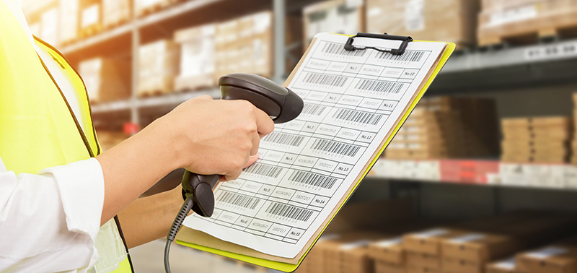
The physical length of the black scanner body seen at (260, 99) comes to roughly 17.3 cm.
The longest measurement of the paper sheet seen at (318, 144) is around 31.8 cm.
The segment joining the paper sheet seen at (318, 144) and the black scanner body seen at (260, 99) has a length of 9.3 cm.
